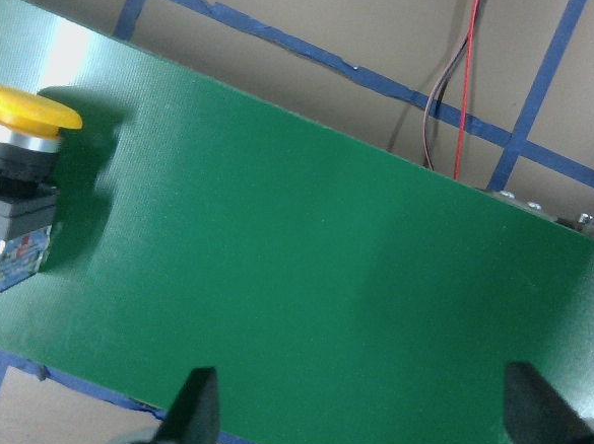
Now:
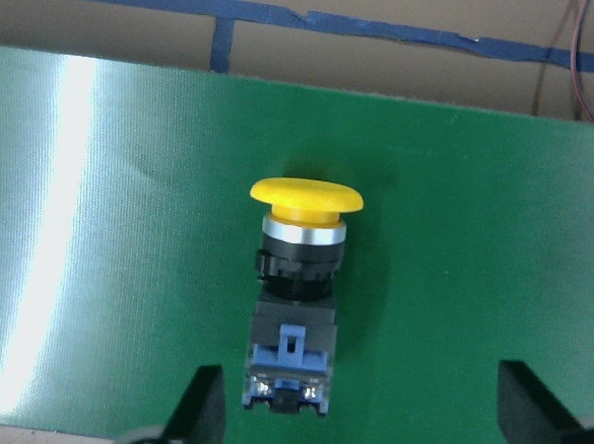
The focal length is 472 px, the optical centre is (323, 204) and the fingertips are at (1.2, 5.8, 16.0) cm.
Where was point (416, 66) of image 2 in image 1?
[298, 76]
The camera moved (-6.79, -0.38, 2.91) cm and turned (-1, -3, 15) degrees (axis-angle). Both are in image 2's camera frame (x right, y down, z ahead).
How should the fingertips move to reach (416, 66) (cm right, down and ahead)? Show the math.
Same point in image 1: (298, 76)
Lens distortion: small
With the camera's turn undone = (298, 76) rotated by (1, 3, -15) degrees = (289, 75)
Parallax in x = 289 − 416 = -127 px
Pixels from centre = 289 − 323 = -34 px
Depth = (focal length × move right − pixels from centre × move ahead) / parallax = (472 × (-6.79) − (-34) × 2.91) / (-127) = (-3204.88 − (-98.94)) / (-127) = -3105.94 / (-127) = 24.5 cm
Right of the camera = (x − centre x) × depth / focal length = (416 − 323) × 24.5 / 472 = 4.8 cm
Down from the camera = (y − centre y) × depth / focal length = (66 − 204) × 24.5 / 472 = -7.2 cm
From the fingertips = (right, down, depth) − fingertips = (4.8, -7.2, 24.5) − (1.2, 5.8, 16.0) = (3.6, -13.0, 8.5) cm
Between the fingers? no
